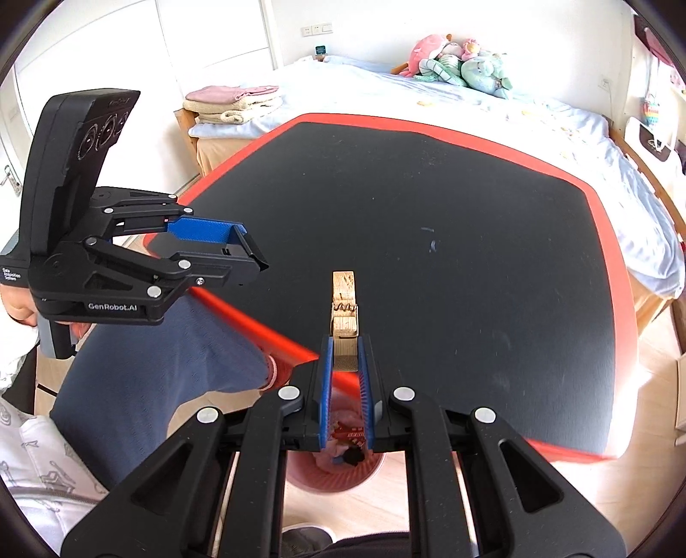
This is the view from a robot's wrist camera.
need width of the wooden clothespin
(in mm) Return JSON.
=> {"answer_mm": 13}
